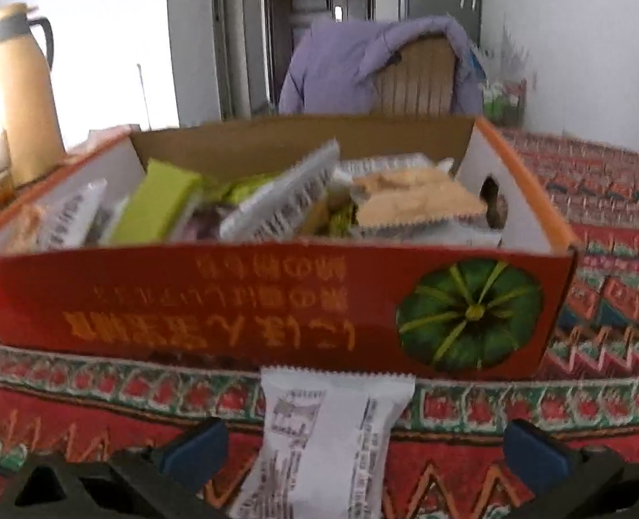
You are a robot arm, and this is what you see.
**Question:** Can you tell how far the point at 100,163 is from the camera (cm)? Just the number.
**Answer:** 33.5

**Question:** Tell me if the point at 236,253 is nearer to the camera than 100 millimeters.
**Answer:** No.

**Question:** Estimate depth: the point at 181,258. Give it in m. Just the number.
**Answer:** 0.160

